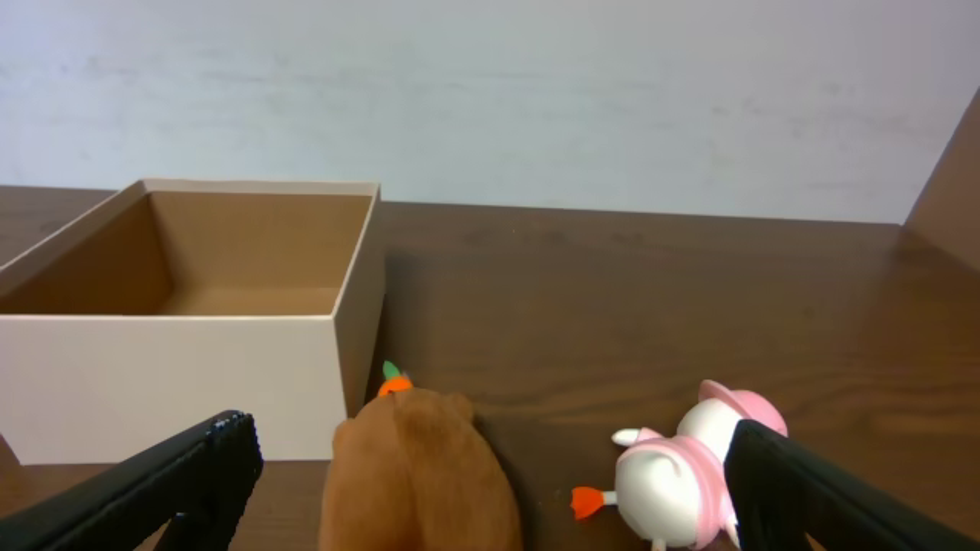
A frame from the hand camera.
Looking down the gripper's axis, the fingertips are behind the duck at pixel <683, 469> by 10.6 centimeters.
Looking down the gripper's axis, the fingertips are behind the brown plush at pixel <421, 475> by 7.2 centimeters.
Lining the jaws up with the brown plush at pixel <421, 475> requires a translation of 2.5 centimeters left and 8.2 centimeters down.
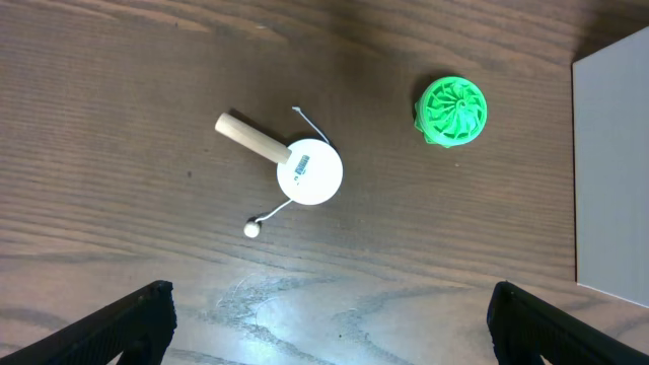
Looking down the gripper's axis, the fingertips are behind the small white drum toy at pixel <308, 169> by 15.9 centimeters.
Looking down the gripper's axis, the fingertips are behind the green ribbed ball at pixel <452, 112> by 17.0 centimeters.
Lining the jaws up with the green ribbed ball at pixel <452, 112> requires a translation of 9.3 centimeters right and 1.3 centimeters up.
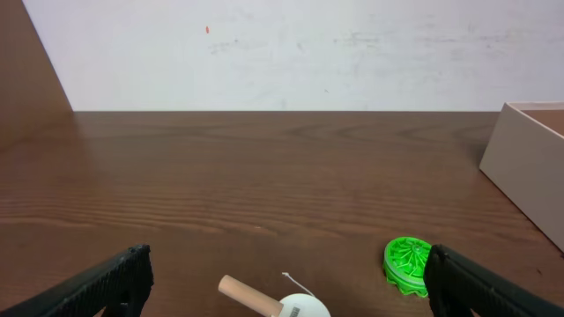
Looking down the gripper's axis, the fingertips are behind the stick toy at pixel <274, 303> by 9.1 centimeters.
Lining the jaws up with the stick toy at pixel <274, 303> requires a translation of 0.8 centimeters left and 14.3 centimeters down.
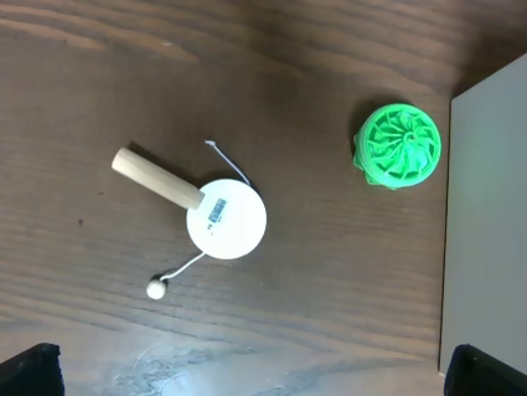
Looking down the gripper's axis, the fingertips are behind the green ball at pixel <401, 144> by 17.1 centimeters.
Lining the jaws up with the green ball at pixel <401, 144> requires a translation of 9.3 centimeters right and 0.8 centimeters up.
